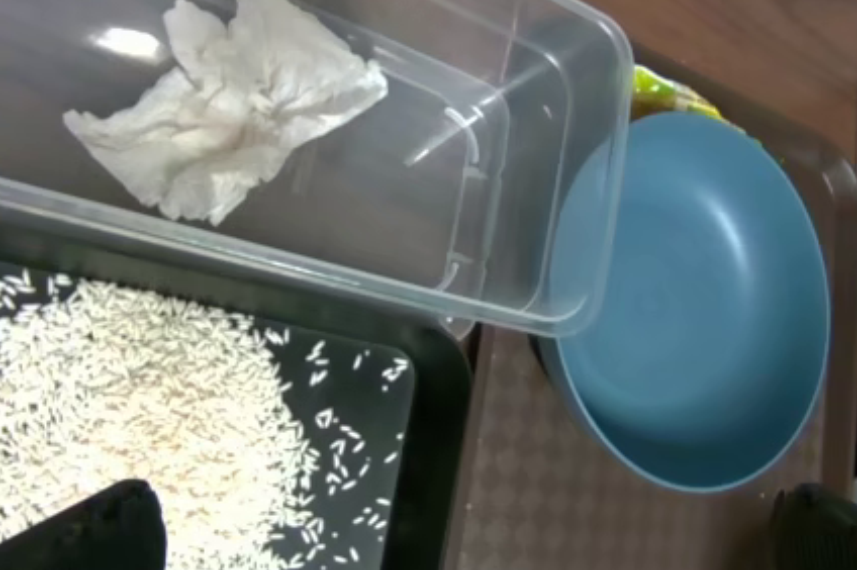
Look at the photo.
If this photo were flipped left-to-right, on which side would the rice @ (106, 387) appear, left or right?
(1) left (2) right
(2)
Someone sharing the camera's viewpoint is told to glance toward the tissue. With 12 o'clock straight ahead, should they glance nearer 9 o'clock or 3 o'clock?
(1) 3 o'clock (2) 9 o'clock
(2)
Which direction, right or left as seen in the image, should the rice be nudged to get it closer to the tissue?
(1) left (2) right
(2)
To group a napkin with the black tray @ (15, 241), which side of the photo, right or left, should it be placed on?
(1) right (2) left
(2)
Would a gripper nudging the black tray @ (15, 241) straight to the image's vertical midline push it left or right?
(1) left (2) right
(2)
